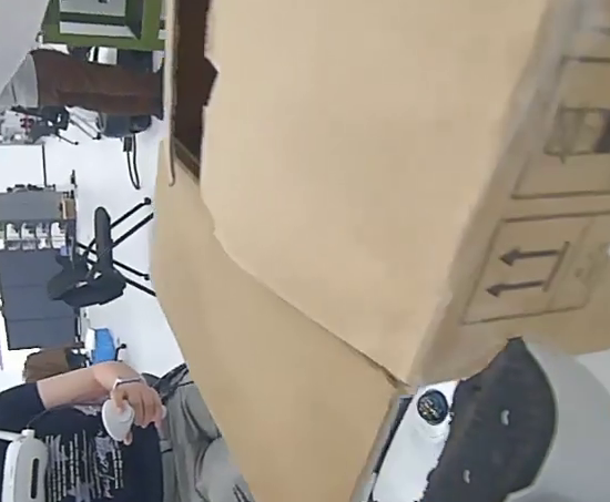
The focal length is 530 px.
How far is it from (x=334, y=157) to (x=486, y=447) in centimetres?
9.7

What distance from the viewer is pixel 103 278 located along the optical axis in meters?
3.088

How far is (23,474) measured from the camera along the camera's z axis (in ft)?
2.937

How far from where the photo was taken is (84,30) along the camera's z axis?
1744 mm

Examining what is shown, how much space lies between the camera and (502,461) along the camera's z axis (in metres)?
0.084

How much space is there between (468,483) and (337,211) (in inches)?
3.61

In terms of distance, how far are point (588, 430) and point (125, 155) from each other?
3.947 meters

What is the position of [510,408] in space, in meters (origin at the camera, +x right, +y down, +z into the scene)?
(0.034, 0.026, 0.091)

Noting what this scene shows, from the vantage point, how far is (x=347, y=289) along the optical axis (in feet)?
0.517

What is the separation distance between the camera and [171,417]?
42.39 inches

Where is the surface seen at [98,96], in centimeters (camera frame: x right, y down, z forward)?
(-103.4, -77.9, 261.0)

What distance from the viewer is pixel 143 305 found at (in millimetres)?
3581

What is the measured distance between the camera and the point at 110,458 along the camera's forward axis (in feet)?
3.276

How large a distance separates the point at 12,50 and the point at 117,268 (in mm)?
3033

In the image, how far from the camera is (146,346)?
352.1cm

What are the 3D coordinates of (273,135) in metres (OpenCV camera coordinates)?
(-0.012, -0.040, 0.191)

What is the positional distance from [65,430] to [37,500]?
155 millimetres
